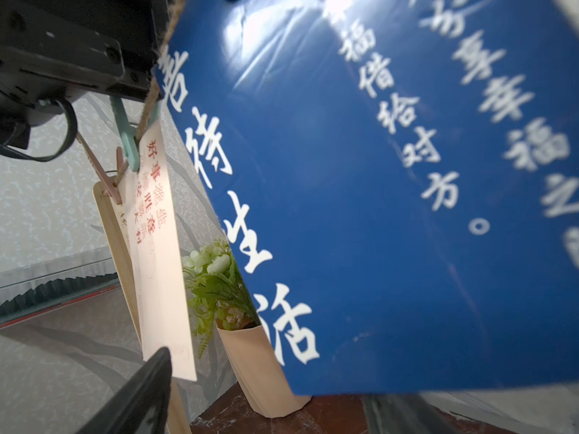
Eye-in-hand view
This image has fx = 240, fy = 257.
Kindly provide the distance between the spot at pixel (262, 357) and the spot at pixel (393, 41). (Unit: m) 0.470 m
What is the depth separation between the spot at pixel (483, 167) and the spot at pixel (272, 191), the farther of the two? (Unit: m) 0.029 m
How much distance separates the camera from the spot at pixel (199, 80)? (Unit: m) 0.093 m
